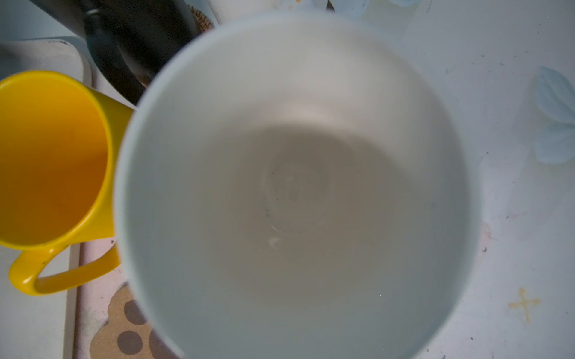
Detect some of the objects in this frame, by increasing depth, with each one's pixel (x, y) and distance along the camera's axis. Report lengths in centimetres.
black pitcher: [144, 34], 14.4 cm
brown paw-shaped coaster: [127, 334], 18.8 cm

